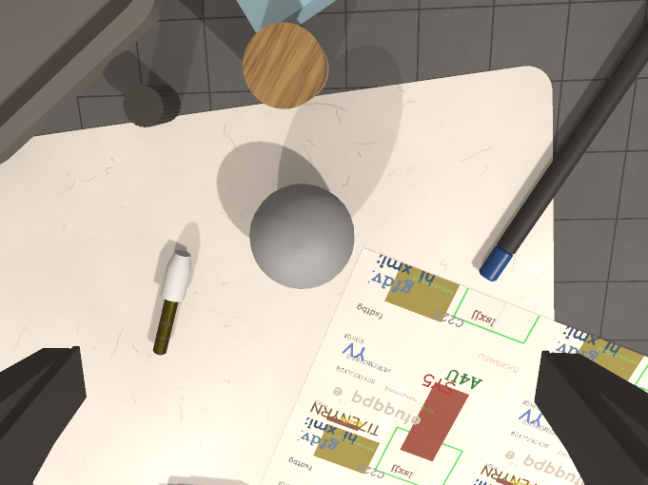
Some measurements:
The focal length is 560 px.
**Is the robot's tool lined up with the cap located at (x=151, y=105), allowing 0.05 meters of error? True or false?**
False.

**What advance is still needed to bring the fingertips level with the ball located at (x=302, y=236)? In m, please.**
0.083 meters in the pointing direction.

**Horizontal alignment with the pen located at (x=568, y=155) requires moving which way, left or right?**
It's right for the pen located at (x=568, y=155).

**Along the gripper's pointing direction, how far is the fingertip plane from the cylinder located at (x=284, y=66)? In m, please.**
Around 0.073 meters to go.

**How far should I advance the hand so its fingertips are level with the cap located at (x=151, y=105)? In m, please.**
Still 0.104 meters.

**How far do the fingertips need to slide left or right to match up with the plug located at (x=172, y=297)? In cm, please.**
I'd say 6.1 centimeters left.

